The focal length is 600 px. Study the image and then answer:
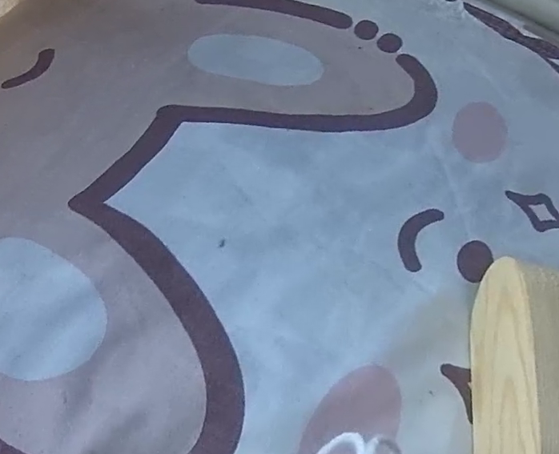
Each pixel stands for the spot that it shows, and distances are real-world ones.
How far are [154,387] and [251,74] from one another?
169mm

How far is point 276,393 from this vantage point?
0.617 ft

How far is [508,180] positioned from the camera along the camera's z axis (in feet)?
0.899

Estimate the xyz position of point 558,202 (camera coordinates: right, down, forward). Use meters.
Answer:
(0.135, -0.019, 0.273)

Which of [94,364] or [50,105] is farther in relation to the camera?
[50,105]

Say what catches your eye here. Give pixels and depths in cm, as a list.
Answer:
- cloth [38,222]: 22.2 cm
- wood block [534,399]: 15.7 cm

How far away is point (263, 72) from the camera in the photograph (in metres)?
0.293

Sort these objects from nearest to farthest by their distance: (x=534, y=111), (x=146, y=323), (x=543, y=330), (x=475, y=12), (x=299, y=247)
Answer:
(x=543, y=330) → (x=146, y=323) → (x=299, y=247) → (x=534, y=111) → (x=475, y=12)

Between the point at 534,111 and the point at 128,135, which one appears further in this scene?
the point at 534,111

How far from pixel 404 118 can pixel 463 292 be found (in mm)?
100

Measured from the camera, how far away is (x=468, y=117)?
0.972 ft

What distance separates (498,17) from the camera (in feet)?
1.163

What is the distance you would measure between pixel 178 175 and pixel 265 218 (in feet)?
0.133

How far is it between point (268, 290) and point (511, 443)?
99 mm

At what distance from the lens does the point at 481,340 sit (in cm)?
20.0

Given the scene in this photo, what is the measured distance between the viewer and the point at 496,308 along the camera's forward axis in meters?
0.194

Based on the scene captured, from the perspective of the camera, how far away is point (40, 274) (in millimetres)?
207

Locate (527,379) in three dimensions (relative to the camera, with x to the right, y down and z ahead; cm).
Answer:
(7.4, 4.2, 16.3)
